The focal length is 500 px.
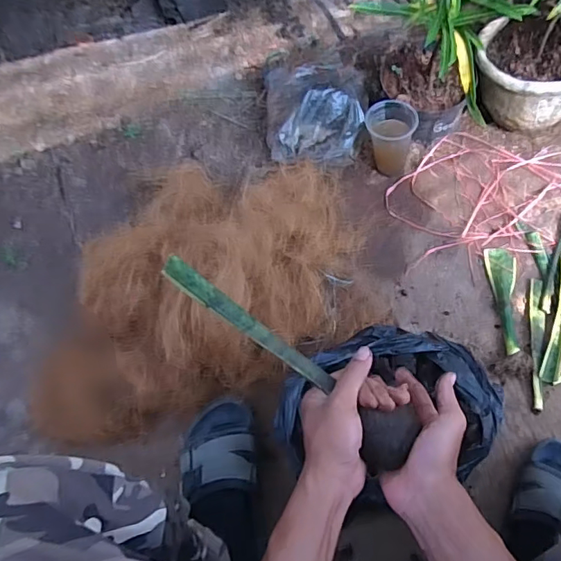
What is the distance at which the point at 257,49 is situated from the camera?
1.10 meters

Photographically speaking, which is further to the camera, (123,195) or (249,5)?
(249,5)

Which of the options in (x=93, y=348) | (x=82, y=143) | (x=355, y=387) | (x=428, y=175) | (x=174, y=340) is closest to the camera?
(x=355, y=387)

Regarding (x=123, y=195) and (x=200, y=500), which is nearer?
(x=200, y=500)

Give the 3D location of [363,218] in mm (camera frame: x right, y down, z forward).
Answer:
(157, -112, 918)

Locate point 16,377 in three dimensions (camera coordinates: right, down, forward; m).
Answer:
(-0.398, 0.156, 0.890)

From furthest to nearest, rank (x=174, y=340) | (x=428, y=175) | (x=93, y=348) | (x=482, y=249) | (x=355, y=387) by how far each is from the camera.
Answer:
1. (x=428, y=175)
2. (x=482, y=249)
3. (x=93, y=348)
4. (x=174, y=340)
5. (x=355, y=387)

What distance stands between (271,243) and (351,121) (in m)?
0.30

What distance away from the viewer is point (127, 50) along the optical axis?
1155 millimetres

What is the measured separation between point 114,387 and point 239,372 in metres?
0.17

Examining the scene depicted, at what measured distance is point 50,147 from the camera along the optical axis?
1.08 m

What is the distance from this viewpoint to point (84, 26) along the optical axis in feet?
3.95

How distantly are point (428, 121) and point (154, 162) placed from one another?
1.677ft

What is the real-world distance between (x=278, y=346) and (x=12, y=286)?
2.170 ft

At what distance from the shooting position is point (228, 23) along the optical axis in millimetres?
1146

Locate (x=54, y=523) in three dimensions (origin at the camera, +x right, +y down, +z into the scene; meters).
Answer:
(-0.136, 0.154, 0.345)

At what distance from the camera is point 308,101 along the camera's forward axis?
92.9cm

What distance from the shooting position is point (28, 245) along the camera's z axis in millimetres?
980

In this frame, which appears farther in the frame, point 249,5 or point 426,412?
point 249,5

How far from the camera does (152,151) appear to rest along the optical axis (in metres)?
1.03

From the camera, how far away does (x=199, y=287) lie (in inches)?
18.08

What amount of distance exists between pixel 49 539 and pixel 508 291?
0.71 metres

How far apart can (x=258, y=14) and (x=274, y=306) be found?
702 mm
